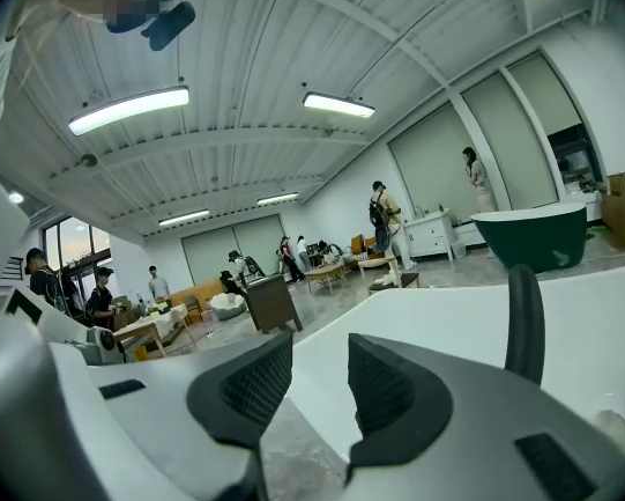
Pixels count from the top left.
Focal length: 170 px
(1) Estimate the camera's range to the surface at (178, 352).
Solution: About 2.38 m.
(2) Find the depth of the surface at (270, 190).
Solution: About 4.28 m.
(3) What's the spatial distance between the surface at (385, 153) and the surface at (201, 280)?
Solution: About 5.61 m.
